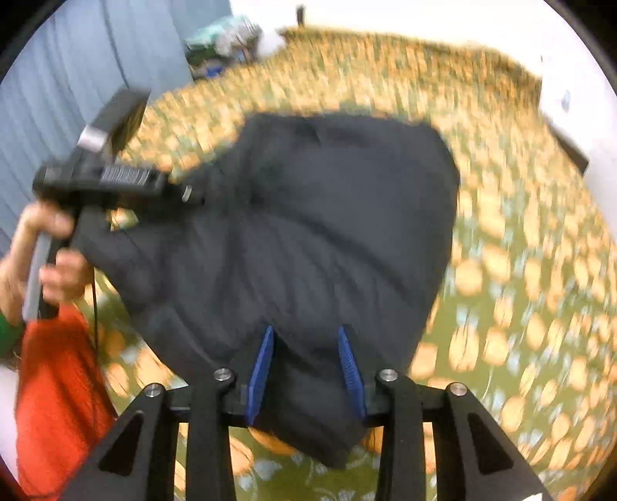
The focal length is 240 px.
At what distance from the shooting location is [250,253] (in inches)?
7.30

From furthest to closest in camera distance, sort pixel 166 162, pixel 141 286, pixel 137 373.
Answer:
1. pixel 166 162
2. pixel 137 373
3. pixel 141 286

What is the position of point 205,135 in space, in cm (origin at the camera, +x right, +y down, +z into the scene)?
(-23.4, -31.9, 48.0)

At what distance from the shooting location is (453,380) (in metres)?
0.160

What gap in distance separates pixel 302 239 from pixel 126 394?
258 mm

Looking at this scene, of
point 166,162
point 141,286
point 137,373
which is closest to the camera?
point 141,286

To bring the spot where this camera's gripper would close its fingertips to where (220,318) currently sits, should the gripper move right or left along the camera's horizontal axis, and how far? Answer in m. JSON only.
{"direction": "left", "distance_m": 0.061}

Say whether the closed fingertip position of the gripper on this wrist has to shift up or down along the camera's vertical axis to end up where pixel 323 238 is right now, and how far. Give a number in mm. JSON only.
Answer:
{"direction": "up", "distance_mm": 59}

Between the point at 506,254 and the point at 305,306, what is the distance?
265 mm

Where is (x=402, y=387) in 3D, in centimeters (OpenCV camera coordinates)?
(3.4, 4.1, 6.9)

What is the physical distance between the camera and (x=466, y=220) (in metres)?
0.253

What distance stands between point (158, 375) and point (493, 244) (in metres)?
0.412

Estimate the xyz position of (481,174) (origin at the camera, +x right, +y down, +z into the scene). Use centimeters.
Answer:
(32.3, -16.8, 31.9)

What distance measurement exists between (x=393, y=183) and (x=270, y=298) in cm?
15.7

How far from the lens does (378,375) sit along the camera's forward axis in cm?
7.6

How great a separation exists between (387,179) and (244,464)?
286mm

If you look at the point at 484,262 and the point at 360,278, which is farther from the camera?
the point at 484,262

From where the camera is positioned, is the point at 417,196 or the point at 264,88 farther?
the point at 264,88

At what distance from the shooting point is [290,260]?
181 mm

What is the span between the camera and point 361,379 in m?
0.077

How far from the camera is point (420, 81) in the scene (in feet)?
2.252

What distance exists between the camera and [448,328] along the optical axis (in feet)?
0.614

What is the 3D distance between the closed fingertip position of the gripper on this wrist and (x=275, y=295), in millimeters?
49

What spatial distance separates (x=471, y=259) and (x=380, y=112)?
446mm

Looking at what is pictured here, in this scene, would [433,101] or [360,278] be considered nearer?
[360,278]

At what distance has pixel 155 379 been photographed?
189mm

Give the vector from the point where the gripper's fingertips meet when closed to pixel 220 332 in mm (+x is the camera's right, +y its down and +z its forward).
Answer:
(-59, 10, 30)
